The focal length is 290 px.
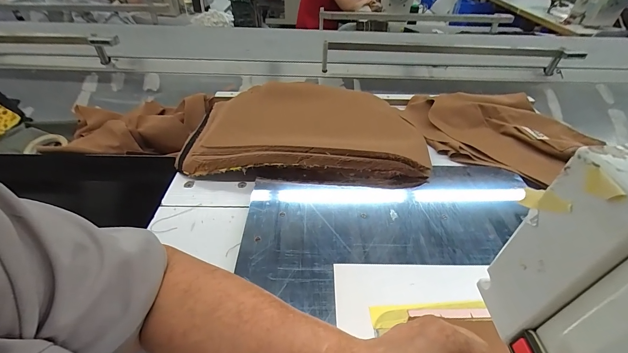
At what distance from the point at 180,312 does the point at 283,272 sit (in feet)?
0.42

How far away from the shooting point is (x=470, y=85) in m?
0.99

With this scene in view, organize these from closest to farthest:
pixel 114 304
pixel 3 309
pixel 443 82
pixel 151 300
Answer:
pixel 3 309, pixel 114 304, pixel 151 300, pixel 443 82

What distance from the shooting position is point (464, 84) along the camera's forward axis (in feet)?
3.25

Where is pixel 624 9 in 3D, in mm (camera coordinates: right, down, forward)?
(1627, -875, 1518)

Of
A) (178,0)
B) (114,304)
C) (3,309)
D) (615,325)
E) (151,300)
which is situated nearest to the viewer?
(615,325)

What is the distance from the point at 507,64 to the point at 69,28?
5.294 feet

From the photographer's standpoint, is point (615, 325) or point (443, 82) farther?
point (443, 82)

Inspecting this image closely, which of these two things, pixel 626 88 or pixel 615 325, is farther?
pixel 626 88

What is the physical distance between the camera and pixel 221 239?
16.33 inches

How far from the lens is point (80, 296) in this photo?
205mm

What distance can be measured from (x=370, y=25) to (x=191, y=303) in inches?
64.27

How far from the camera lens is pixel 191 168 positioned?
1.615ft

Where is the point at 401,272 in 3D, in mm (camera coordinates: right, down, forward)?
(109, 119, 358)

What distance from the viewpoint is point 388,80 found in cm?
96.9

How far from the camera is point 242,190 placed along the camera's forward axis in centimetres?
49.2

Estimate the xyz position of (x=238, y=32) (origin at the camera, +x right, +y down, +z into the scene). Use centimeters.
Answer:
(-31.1, -59.2, 119.0)

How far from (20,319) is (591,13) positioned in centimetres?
245.2

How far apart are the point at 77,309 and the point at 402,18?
1772 mm

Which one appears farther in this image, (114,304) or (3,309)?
(114,304)

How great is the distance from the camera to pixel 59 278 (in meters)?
0.19

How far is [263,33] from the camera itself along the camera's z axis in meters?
1.12

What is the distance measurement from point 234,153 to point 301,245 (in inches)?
8.24
